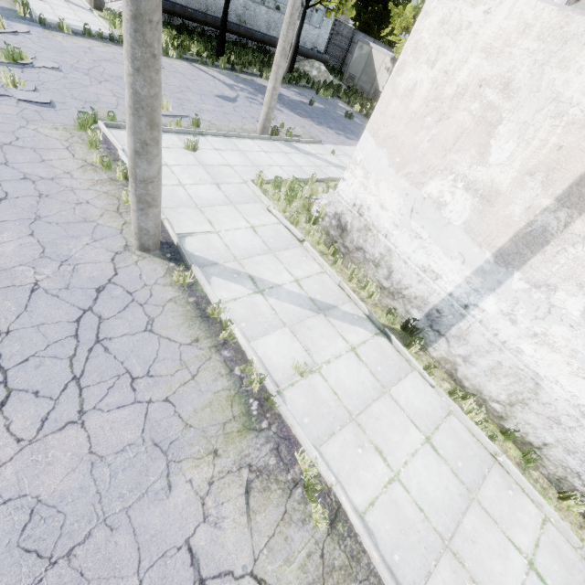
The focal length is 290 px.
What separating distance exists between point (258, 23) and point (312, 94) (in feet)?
31.6

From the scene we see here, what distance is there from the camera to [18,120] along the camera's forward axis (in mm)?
7348

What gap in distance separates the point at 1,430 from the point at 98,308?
6.27ft

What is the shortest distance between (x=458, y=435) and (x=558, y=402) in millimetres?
1703

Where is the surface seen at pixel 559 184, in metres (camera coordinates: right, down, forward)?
(3.90, -1.58, 4.27)

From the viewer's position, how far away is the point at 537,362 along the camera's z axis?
5035mm

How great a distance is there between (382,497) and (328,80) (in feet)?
95.9

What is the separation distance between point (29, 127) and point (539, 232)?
1123 centimetres

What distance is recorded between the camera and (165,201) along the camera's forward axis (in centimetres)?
713

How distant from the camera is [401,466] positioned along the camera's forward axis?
15.2ft

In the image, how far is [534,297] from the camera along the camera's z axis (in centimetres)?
484

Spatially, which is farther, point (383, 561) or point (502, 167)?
point (502, 167)

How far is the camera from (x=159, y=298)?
523 cm

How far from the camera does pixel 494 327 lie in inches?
213

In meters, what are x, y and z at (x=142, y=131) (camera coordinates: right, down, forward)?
(-2.19, -2.35, 4.26)

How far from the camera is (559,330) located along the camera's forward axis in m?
4.70

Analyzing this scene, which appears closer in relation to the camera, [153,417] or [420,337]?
[153,417]

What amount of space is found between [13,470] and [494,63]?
8289 millimetres

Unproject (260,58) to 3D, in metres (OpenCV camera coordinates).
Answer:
(-2.44, -18.06, 22.62)

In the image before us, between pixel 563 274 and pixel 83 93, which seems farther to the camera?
pixel 83 93

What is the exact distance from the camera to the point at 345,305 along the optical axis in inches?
266

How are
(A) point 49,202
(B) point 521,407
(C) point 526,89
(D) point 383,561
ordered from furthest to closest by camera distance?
(A) point 49,202 → (B) point 521,407 → (C) point 526,89 → (D) point 383,561

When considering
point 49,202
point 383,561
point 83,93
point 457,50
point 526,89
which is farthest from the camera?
point 83,93
